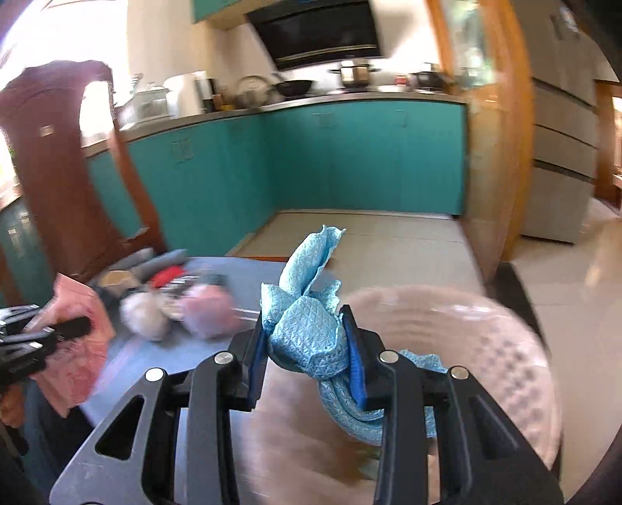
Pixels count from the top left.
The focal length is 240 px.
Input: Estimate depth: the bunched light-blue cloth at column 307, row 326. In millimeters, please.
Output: 96 mm
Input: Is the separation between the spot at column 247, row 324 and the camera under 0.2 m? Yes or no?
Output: No
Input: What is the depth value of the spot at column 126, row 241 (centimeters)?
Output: 40.9 cm
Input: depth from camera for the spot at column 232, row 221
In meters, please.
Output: 1.267 m
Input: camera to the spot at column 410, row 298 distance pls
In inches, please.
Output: 9.6 in
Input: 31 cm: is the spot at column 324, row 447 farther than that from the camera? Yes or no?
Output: No
